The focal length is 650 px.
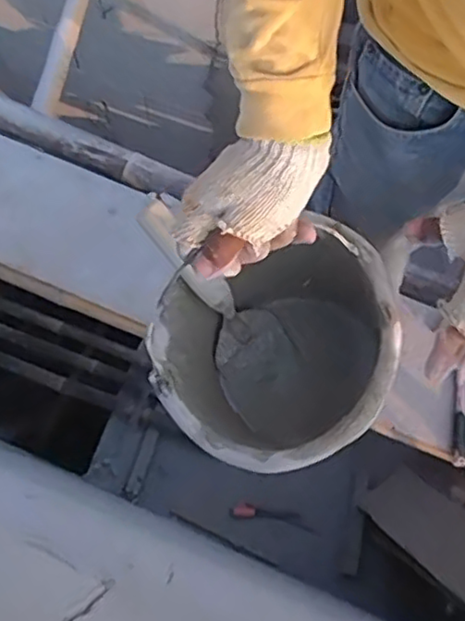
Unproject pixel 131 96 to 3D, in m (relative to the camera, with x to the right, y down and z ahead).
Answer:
(-0.355, -0.748, 2.172)

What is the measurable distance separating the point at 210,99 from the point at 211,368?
4.774ft

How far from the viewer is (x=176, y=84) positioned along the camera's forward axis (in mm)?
1997

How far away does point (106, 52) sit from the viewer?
2.002 meters

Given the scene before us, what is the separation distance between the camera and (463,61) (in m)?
0.447

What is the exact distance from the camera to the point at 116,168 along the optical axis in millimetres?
1286

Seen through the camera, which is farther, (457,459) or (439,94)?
(457,459)

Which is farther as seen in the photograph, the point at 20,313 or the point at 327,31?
the point at 20,313

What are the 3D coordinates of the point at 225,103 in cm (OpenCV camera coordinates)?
(-2.4, -64.1, 192.2)

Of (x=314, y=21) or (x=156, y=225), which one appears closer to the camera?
(x=314, y=21)

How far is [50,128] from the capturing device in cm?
128.4

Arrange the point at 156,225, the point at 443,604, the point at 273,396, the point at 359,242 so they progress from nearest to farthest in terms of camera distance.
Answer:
1. the point at 359,242
2. the point at 156,225
3. the point at 273,396
4. the point at 443,604

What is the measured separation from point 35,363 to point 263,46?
8.172 ft

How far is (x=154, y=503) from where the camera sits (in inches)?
103.89

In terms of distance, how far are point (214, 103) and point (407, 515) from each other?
1557mm

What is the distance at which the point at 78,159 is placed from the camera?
1304 millimetres

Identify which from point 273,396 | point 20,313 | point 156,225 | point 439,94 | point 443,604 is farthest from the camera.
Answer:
point 20,313

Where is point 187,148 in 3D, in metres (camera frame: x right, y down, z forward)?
(-0.165, -0.588, 2.279)

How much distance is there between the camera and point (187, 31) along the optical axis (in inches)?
65.11

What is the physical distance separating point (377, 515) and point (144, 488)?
86.6cm

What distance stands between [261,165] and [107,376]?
2.412m

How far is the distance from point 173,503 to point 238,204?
2362mm

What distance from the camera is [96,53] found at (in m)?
2.018
